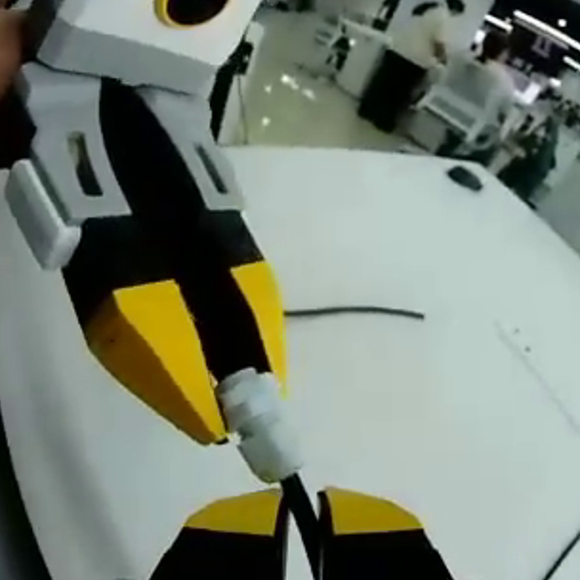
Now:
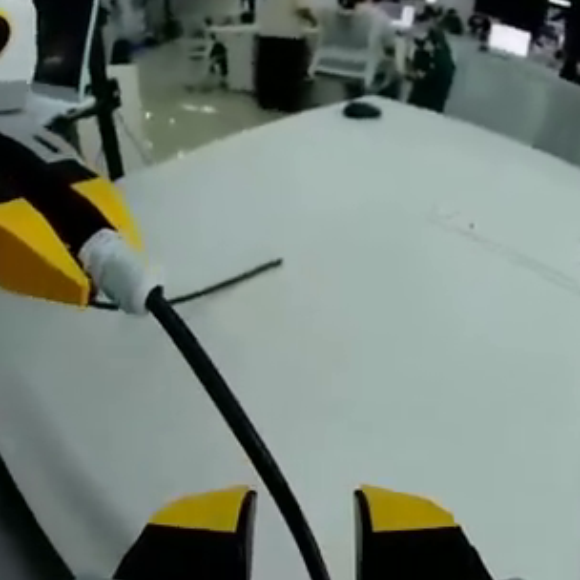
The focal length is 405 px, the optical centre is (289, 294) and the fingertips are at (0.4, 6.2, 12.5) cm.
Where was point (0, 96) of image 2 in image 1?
[175, 72]
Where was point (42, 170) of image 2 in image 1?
[200, 222]
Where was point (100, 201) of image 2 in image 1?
[259, 307]
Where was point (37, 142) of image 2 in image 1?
[199, 159]
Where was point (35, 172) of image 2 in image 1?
[191, 225]
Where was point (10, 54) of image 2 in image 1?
[213, 29]
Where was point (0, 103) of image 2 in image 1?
[171, 80]
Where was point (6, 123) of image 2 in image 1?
[168, 108]
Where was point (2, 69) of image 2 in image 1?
[194, 43]
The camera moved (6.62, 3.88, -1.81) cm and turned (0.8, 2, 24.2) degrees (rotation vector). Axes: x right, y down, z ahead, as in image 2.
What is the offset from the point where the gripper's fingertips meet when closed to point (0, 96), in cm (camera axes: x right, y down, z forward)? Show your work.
Match in image 1: (175, 72)
Lens distortion: too large to triangulate
Depth ~ 14.1 cm
Right of the camera ~ -14.0 cm
Down from the camera ~ -9.6 cm
From the fingertips = (right, down, depth) - fingertips = (-14.0, -9.6, 14.1) - (0.4, 6.2, 12.5) = (-14.4, -15.8, 1.6) cm
If I closed now, would that point be between the fingertips? no
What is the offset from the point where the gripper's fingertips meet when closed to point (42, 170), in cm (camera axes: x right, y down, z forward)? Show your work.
Match in image 1: (200, 222)
Lens distortion: too large to triangulate
Depth ~ 13.7 cm
Right of the camera ~ -10.0 cm
Down from the camera ~ -5.0 cm
From the fingertips = (right, down, depth) - fingertips = (-10.0, -5.0, 13.7) - (0.4, 6.2, 12.5) = (-10.4, -11.2, 1.2) cm
If I closed now, would that point be between the fingertips? no
